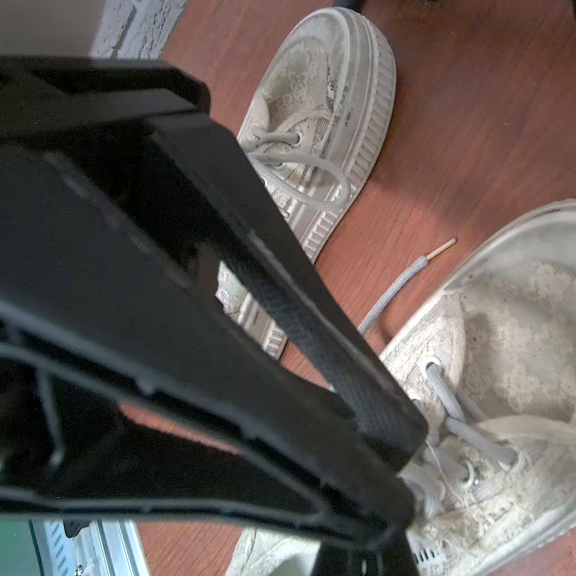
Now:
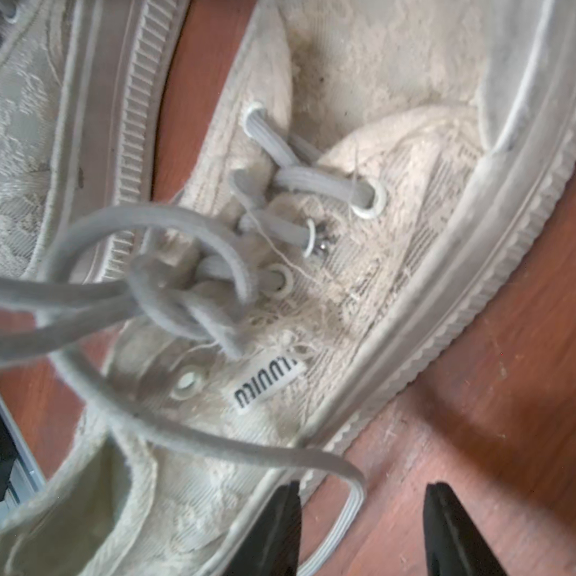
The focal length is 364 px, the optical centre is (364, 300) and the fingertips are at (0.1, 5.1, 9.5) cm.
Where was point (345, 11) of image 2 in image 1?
[504, 311]
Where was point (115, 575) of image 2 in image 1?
out of view
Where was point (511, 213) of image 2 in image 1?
out of view
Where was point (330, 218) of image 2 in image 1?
[482, 463]
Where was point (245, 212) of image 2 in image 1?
[427, 446]
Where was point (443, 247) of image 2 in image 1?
[561, 510]
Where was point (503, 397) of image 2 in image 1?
out of view
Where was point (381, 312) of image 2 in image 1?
[508, 537]
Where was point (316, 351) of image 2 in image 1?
[454, 550]
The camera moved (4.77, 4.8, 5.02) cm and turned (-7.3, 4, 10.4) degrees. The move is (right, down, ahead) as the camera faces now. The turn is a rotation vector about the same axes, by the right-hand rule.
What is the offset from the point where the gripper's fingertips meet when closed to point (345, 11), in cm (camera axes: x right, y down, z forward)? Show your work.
Match in image 1: (504, 311)
Lens distortion: small, but non-square pixels can throw off triangulation
Depth ≈ 9.7 cm
Right of the camera ≈ -0.5 cm
Down from the camera ≈ -7.2 cm
Offset = (right, down, depth) - fingertips = (-0.5, -7.2, 9.7) - (0.1, 5.1, 9.5) = (-0.6, -12.3, 0.2) cm
Is that point where the fingertips would close? no
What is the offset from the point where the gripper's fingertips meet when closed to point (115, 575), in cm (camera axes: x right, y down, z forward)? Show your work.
Match in image 1: out of view, so can't triangulate
Depth ≈ 10.6 cm
Right of the camera ≈ -7.3 cm
Down from the camera ≈ 7.5 cm
Offset = (right, down, depth) - fingertips = (-7.3, 7.5, 10.6) - (0.1, 5.1, 9.5) = (-7.4, 2.4, 1.1) cm
Is that point where the fingertips would close? no
